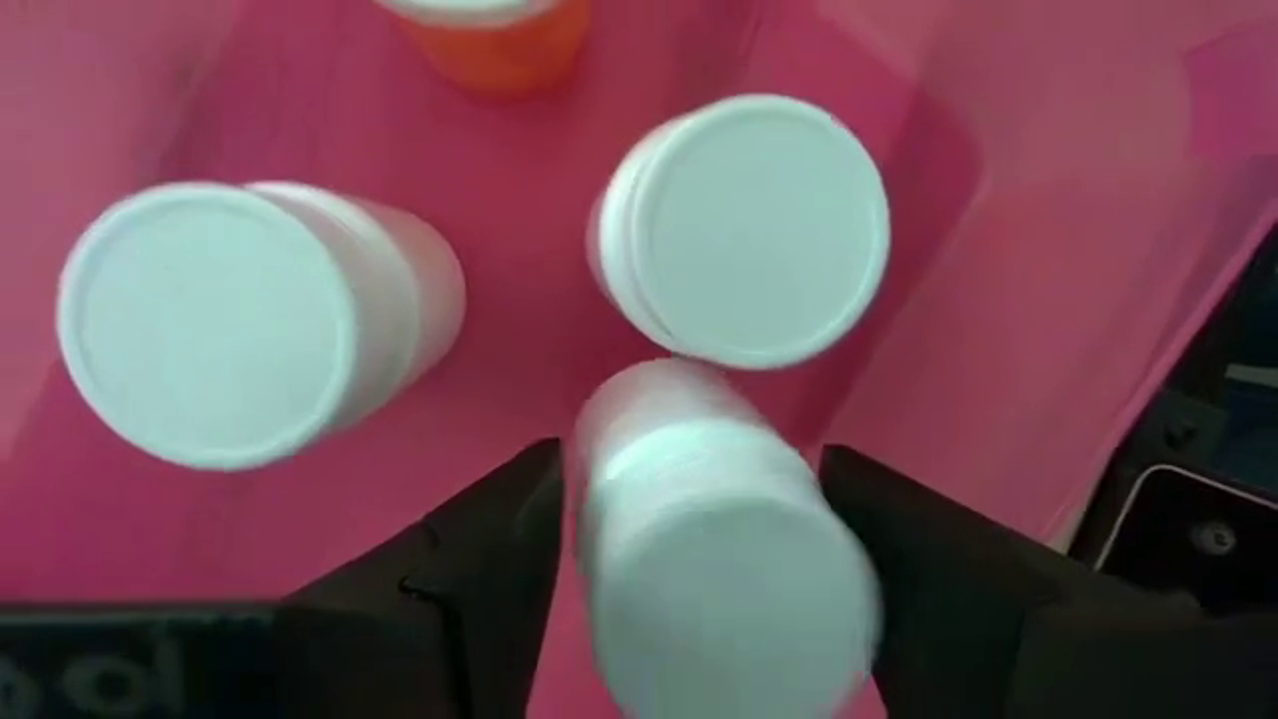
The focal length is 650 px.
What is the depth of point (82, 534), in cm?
15.1
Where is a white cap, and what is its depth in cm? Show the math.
Location: (761, 200)
Edge pixels: (760, 96), (760, 368)
Size in the image = 368 − 96 = 272 px
Actual size ≈ 3.6 cm
Distance = focal length × actual size ÷ size in the image = 650 × 3.6 ÷ 272 = 8.6 cm
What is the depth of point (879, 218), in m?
0.086
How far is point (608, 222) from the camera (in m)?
0.100
